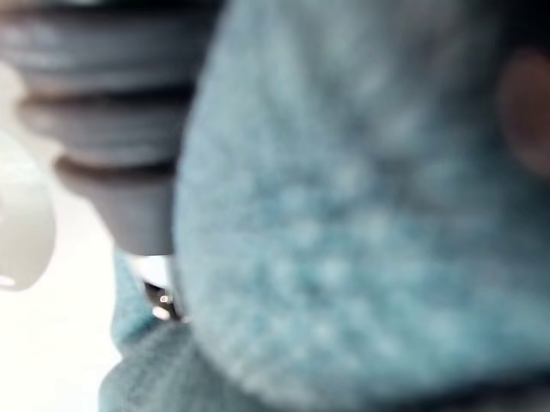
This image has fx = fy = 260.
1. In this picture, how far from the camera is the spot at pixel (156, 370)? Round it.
8cm
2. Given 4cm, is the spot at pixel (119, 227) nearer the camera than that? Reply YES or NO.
NO
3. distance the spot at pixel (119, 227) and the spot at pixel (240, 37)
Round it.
8cm
